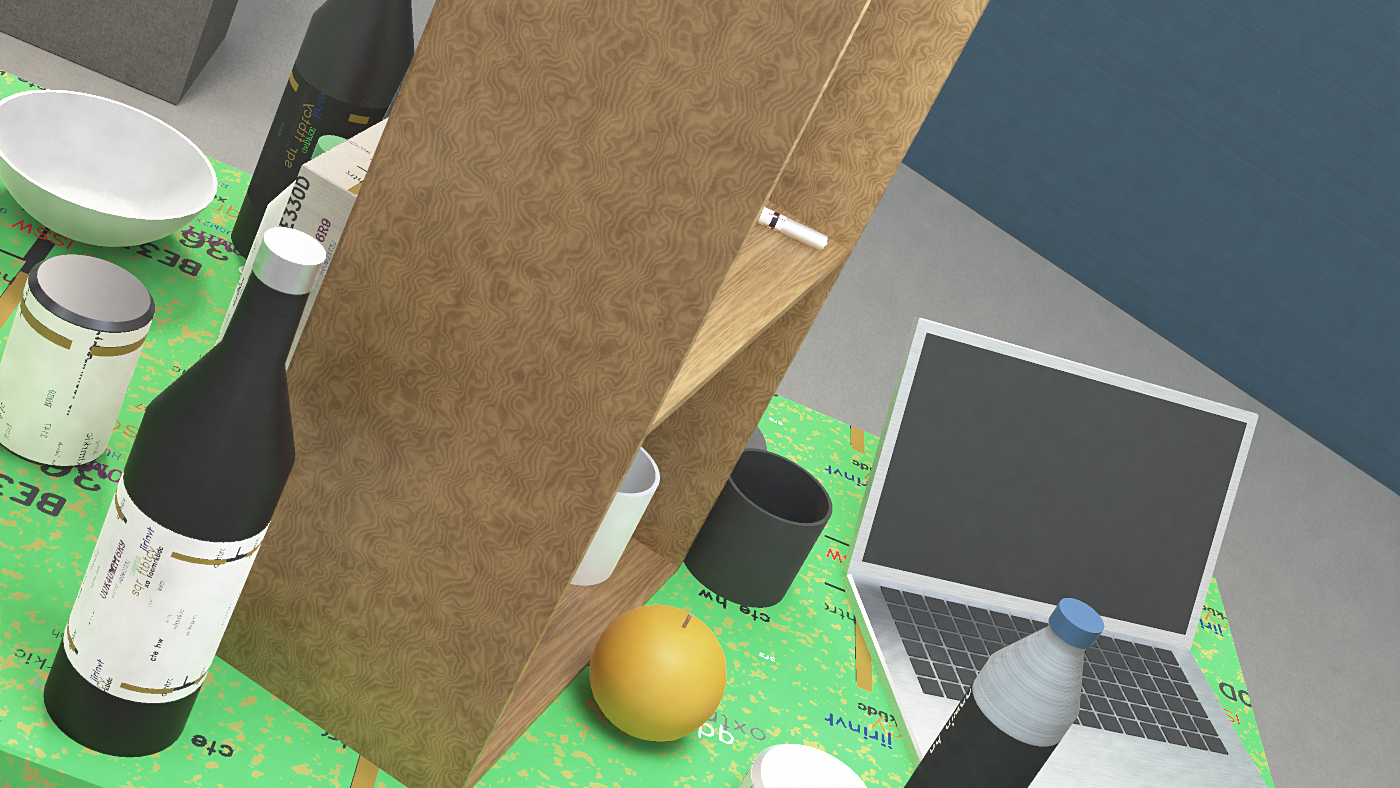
Taking depth into account, the battery at (793,229) and the laptop at (1039,524) are 1.3 feet apart.
The distance between the lens and the battery at (793,229) is 4.2 feet.
The camera is separated from the laptop at (1039,524) by 5.1 feet.
Depth-wise, of the bottle at (1015,708) and the bowl at (100,168), the nearer is the bottle.
